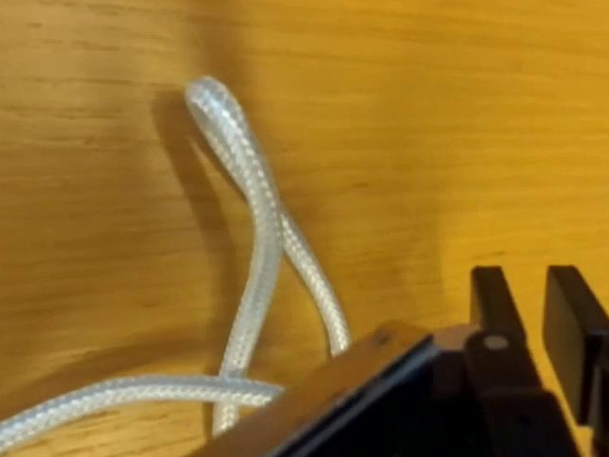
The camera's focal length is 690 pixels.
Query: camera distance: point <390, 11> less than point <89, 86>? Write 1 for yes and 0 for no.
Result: 0
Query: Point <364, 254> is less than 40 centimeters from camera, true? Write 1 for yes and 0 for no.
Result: 1
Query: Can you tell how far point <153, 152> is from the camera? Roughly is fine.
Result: About 17 centimeters.
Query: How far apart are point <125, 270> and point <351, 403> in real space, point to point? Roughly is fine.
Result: My estimate is 8 centimeters.
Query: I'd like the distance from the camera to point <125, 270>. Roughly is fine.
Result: Looks like 17 centimeters.
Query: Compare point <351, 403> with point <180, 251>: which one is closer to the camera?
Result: Point <351, 403> is nearer the lens.
